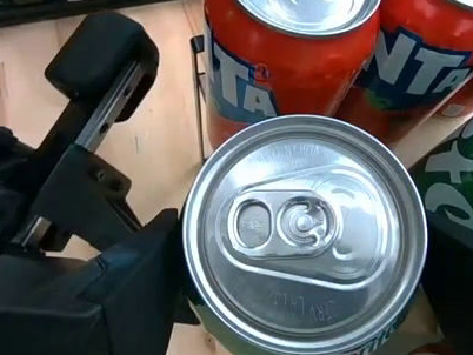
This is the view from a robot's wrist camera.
1. After turning the picture upside down, would the green can at [305, 239] end up nearer the top edge than the orange cans at [294, 27]?
A) yes
B) no
A
2. If a horizontal line sweeps down the photo from its top edge, which would it touch first, the green can at [305, 239] or the orange cans at [294, 27]?
A) the orange cans
B) the green can
A
